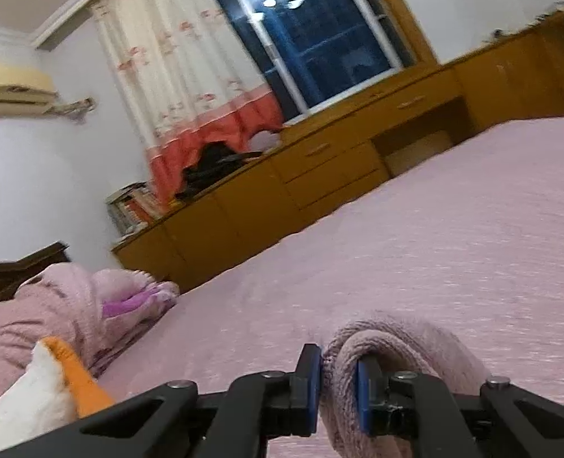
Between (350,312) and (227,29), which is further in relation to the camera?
(227,29)

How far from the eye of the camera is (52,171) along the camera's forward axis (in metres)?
2.427

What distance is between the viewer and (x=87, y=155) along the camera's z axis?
289.8 centimetres

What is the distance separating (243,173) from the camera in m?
2.451

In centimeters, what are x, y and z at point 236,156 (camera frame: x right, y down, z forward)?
(-28.8, -45.3, 260.5)

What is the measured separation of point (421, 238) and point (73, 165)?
2.593 meters

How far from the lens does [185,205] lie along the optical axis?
2535 mm

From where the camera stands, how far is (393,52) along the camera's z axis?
270.0 cm

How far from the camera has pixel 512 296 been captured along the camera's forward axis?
0.449 m

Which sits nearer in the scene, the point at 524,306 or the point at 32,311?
the point at 524,306

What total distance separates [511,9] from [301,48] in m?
1.534

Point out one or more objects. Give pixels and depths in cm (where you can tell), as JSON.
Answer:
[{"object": "curtain", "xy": [183, 66], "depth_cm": 263.7}, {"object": "wooden cabinet", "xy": [342, 168], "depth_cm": 236.8}, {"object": "dark window", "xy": [313, 27]}]

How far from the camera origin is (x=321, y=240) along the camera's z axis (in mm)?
1281

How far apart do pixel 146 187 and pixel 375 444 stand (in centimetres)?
291.4

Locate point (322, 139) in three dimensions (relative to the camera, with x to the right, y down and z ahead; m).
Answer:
(0.222, -0.507, 2.360)

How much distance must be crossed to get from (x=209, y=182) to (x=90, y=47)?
158.7 centimetres

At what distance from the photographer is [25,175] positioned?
2171mm

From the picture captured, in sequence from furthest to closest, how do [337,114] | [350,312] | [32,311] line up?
[337,114], [32,311], [350,312]
